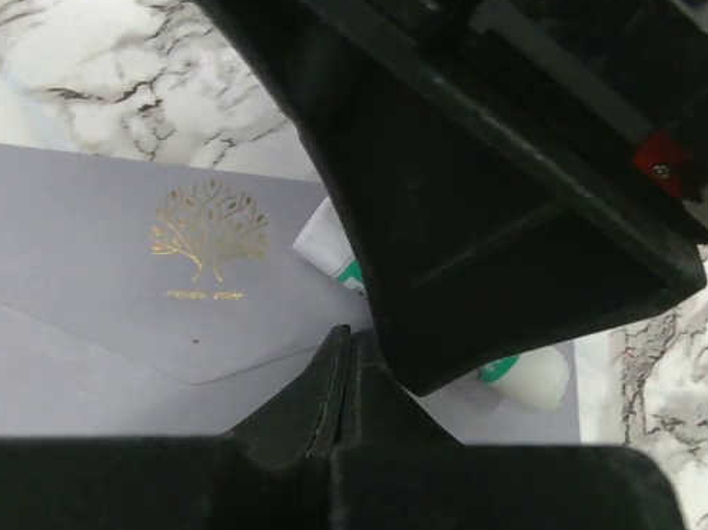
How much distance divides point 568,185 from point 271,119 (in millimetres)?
114

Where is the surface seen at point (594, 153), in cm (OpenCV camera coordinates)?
(3.3, -1.5, 7.5)

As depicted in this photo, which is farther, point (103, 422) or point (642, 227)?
point (103, 422)

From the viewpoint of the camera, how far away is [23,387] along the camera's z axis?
135 mm

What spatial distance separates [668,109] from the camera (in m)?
0.061

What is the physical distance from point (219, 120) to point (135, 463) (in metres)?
0.145

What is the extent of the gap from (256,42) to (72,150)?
3.80 inches

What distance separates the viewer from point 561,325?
0.098 metres

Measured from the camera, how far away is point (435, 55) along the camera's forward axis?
70mm

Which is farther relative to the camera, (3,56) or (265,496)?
(3,56)

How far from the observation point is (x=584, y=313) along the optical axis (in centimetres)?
9.3

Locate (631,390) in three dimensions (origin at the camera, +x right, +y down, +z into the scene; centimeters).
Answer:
(8.7, 3.9, 17.0)

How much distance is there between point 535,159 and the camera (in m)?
0.072

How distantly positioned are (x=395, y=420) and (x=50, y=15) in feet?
0.505

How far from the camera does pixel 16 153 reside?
0.492 ft

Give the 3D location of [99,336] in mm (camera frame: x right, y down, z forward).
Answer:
(-64, 18, 142)

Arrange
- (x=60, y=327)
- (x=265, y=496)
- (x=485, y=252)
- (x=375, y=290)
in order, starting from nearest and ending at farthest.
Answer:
(x=265, y=496)
(x=485, y=252)
(x=375, y=290)
(x=60, y=327)

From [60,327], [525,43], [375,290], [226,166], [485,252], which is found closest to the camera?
[525,43]

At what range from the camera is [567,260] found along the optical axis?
0.304ft

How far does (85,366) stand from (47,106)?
0.072m

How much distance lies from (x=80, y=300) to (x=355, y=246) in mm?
77

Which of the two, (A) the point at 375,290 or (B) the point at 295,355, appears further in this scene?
(B) the point at 295,355

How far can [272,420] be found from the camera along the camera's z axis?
8.6 cm
